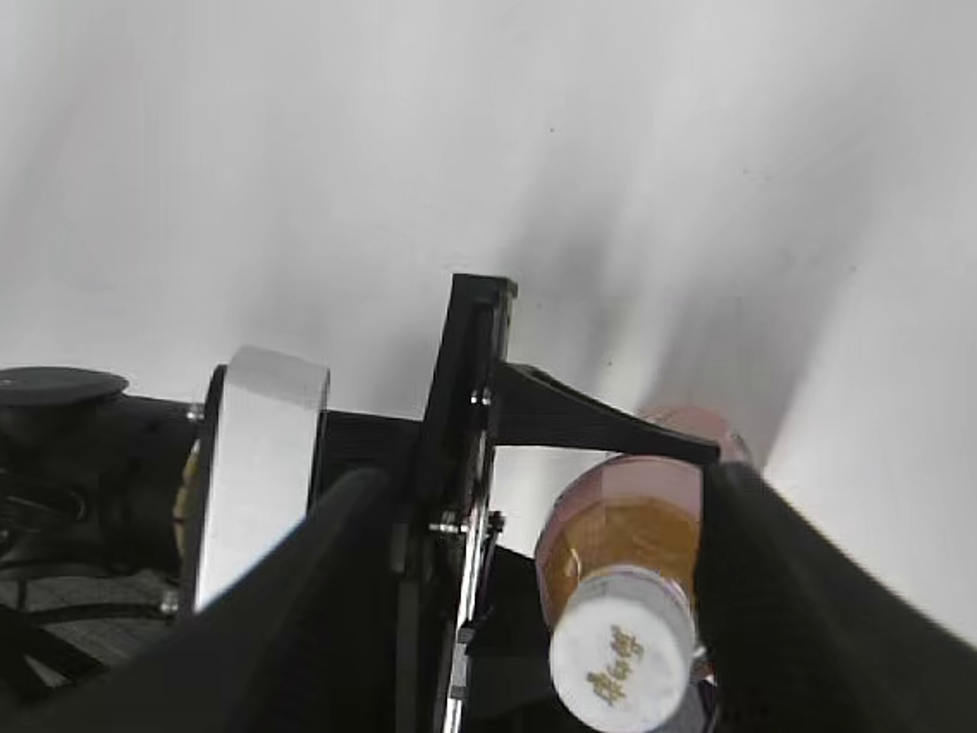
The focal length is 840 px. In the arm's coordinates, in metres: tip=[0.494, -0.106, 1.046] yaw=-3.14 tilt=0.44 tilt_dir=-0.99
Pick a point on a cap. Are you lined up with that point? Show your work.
Cap: at (618, 658)
Going straight down, the gripper lands at: (682, 369)
Offset right in the image ~ 0.003 m
Offset up in the image ~ -0.041 m
Image right, in the arm's axes = (cos(yaw), sin(yaw)) = (cos(-3.14), sin(-3.14)) = (-1.000, -0.002)
Image up, in the arm's axes = (-sin(yaw), cos(yaw)) = (0.002, -1.000)
Move = offset right * image right + offset up * image up = 0.003 * (-1.000, -0.002) + (-0.041) * (0.002, -1.000) = (-0.003, 0.041) m
New position = tip + move = (0.494, -0.106) + (-0.003, 0.041) = (0.491, -0.065) m
Distance to move = sqrt((-0.003)**2 + 0.041**2) = 0.041 m
Lined up (within 0.02 m)? 0.041 >= 0.02, so no
